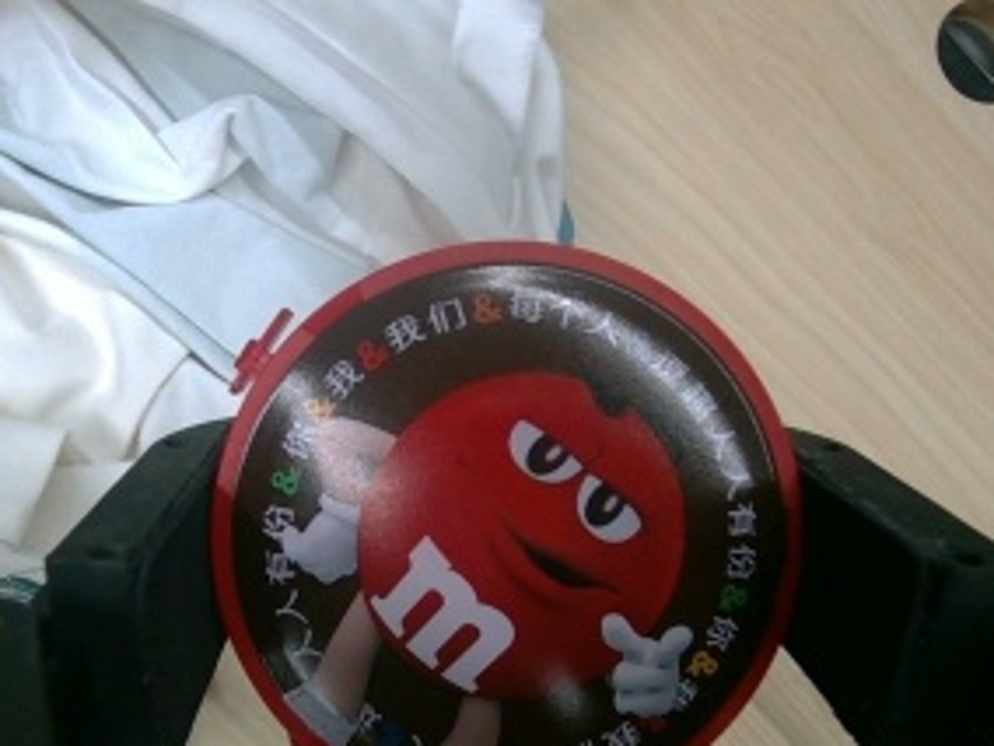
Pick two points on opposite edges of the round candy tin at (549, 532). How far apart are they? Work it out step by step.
Real size ~ 6.0 cm
Edges: (215, 532), (796, 532)
Size in pixels = 796 - 215 = 581 px
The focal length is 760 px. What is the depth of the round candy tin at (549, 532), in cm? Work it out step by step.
Distance = focal length * real size / size in pixels = 760 * 6.0 / 581 = 7.8 cm
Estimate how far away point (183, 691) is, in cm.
7.5
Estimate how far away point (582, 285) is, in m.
0.075
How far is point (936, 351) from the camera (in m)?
0.339
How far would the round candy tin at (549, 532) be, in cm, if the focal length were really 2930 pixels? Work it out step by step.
Distance = focal length * real size / size in pixels = 2930 * 6.0 / 581 = 30.3 cm
